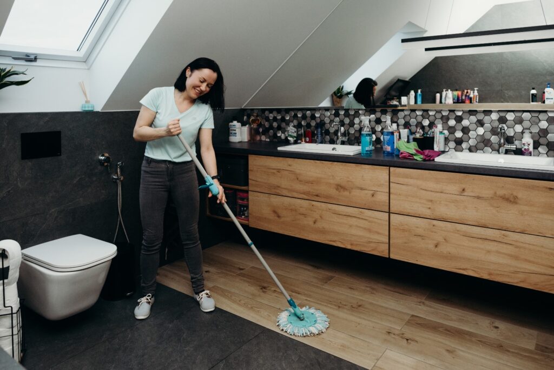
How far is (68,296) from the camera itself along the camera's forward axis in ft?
6.88

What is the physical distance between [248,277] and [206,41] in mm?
1536

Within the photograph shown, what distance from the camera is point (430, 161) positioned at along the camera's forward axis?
2354 millimetres

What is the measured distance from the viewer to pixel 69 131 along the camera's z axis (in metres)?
2.54

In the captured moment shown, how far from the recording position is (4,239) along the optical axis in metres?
2.33

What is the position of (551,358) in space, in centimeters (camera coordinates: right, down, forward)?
(123, 78, 194)

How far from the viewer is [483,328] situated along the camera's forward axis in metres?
2.21

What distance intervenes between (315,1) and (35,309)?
7.58ft

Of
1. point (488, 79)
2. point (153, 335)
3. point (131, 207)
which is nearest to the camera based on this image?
point (153, 335)

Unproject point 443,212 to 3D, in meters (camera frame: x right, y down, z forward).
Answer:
(0.88, 0.14, 2.29)

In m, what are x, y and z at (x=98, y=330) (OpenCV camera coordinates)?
(-0.93, 0.75, 2.24)

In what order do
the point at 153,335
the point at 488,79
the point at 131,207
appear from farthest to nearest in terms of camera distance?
the point at 488,79, the point at 131,207, the point at 153,335

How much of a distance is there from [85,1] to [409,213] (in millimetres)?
2165

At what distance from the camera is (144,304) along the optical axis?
7.88 ft

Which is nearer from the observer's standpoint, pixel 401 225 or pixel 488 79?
pixel 401 225

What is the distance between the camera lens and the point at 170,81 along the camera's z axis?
2904mm

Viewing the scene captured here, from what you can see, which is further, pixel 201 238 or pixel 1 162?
pixel 201 238

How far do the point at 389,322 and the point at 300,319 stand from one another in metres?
0.47

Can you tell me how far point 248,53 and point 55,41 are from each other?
117 centimetres

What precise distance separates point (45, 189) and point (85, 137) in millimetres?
386

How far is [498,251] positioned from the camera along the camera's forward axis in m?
2.15

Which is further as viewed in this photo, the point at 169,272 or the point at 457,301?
the point at 169,272

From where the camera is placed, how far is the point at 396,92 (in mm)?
3562
